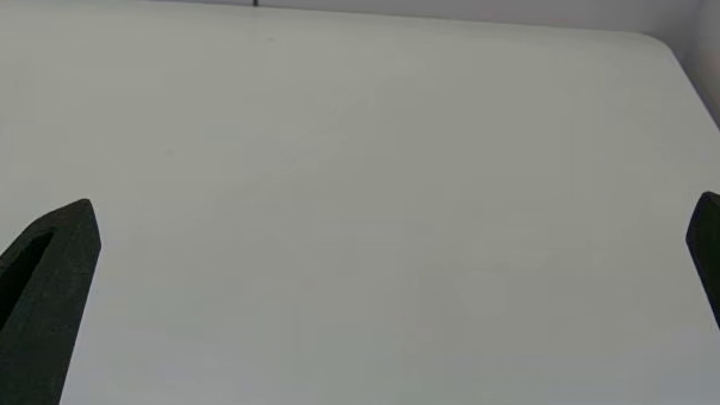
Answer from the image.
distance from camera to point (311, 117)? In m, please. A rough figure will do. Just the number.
0.59

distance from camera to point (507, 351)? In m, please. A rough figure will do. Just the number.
0.41

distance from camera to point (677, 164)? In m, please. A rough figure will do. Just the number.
0.58

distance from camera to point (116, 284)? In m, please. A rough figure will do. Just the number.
0.43

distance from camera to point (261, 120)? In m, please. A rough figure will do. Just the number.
0.58

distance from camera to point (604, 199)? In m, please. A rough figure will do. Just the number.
0.53

